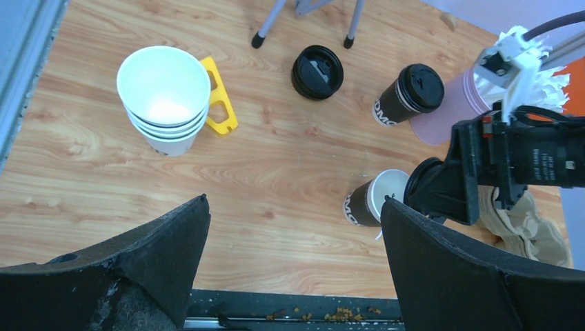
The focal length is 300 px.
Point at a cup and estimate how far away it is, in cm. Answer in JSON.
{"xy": [364, 200], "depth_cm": 44.1}
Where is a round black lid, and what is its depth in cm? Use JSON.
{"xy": [425, 87], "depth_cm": 50.6}
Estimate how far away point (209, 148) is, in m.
0.47
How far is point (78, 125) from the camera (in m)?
0.41
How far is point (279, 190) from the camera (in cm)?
48.9
